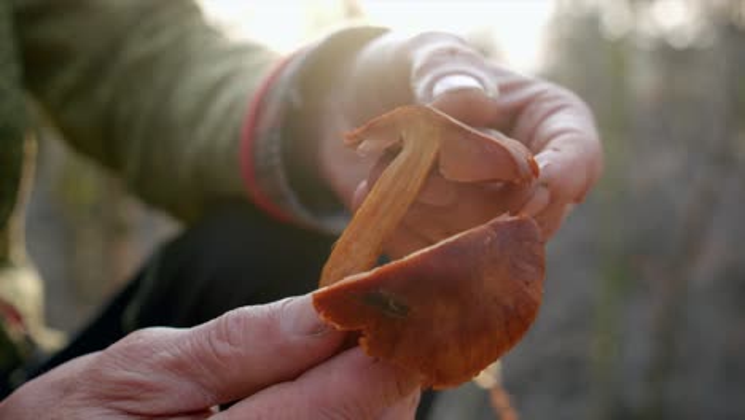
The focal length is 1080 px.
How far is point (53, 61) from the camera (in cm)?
55.0
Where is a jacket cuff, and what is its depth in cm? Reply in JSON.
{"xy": [288, 128], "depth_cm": 46.1}
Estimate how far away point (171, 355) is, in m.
0.301
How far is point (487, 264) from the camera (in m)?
0.287
